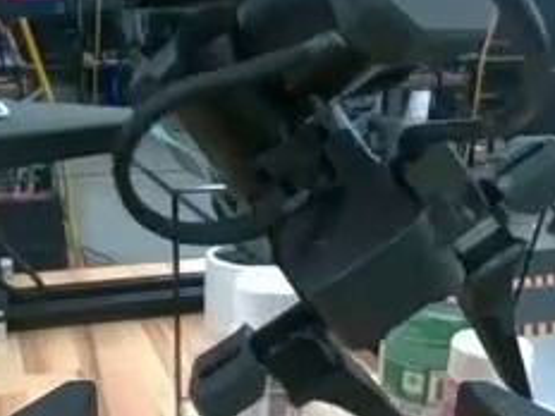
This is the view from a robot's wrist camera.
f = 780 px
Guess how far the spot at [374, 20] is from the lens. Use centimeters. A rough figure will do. Close to 24 cm.
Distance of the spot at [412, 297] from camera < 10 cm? no
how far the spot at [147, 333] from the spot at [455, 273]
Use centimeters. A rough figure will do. About 49 cm, straight-line.
